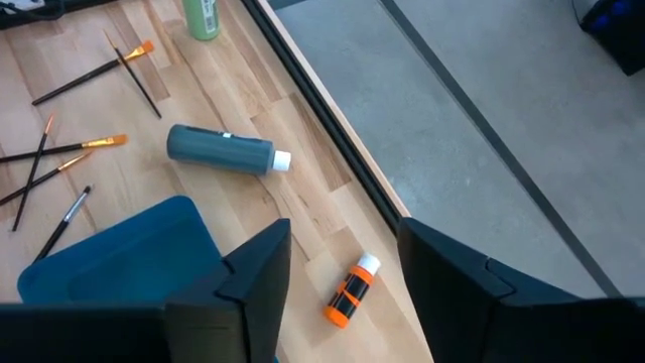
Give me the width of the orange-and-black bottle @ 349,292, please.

About 3.2 centimeters, judging by the image.

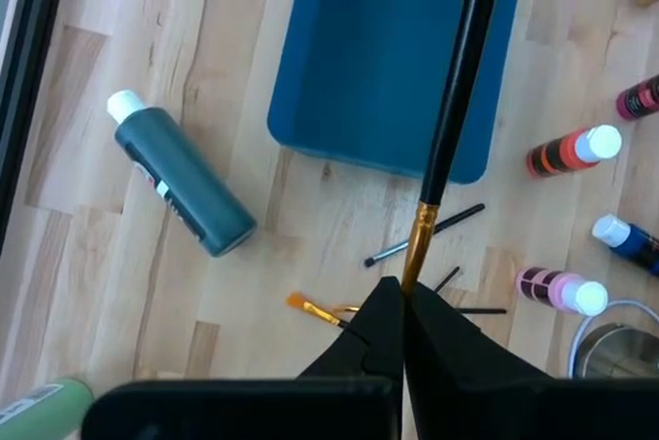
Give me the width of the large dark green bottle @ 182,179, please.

About 4.8 centimeters, judging by the image.

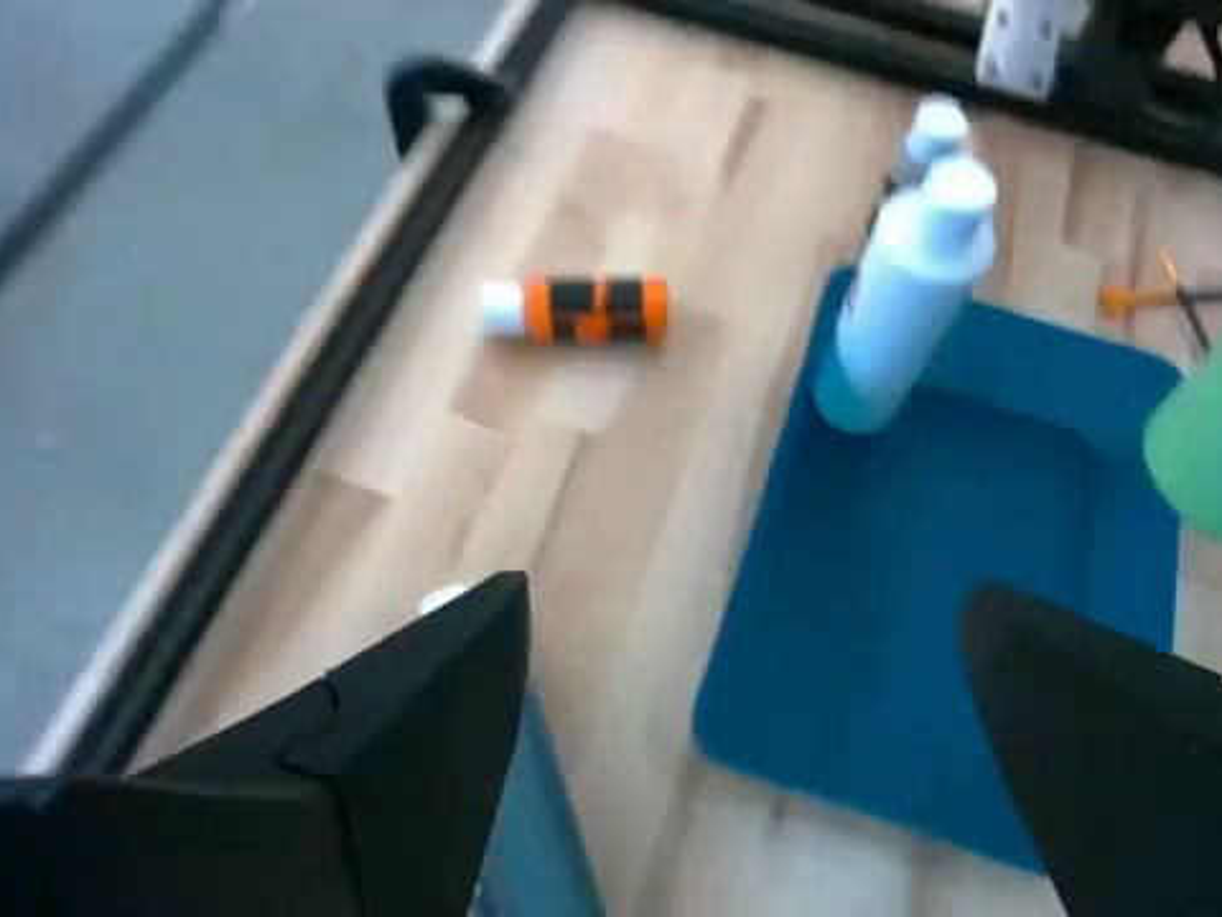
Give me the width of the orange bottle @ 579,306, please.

About 3.6 centimeters, judging by the image.

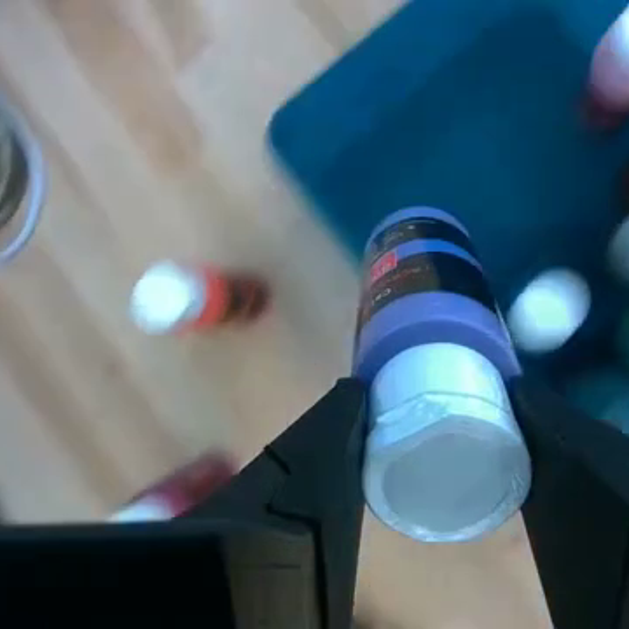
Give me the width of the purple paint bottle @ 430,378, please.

About 2.8 centimeters, judging by the image.

